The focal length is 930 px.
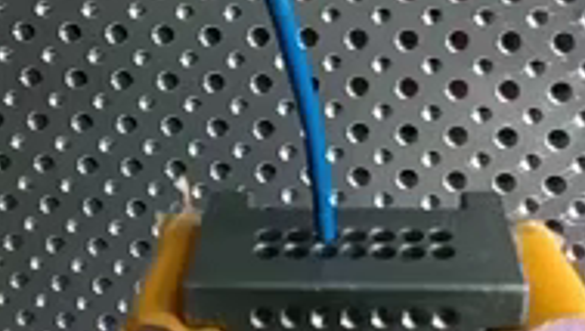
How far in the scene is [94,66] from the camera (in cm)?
39.5

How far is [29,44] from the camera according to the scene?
0.397 meters

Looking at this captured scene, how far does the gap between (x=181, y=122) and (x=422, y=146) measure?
0.103 m

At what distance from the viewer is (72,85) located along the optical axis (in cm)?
40.1

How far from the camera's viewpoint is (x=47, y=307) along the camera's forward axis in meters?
0.451

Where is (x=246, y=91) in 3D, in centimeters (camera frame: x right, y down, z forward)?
(-1.9, -3.1, 38.7)

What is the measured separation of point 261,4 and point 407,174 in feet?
0.309

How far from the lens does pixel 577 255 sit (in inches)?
15.30

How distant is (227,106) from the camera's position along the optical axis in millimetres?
391

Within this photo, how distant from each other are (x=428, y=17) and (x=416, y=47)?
0.53 inches

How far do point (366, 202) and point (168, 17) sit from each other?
0.114 m

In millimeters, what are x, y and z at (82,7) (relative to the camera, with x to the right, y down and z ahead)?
(-86, -65, 386)

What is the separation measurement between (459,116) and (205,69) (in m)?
0.106

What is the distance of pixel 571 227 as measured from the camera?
0.383 m

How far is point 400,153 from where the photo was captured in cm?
38.4

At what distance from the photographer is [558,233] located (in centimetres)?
38.6

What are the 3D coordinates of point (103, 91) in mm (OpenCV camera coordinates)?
(-80, -32, 399)
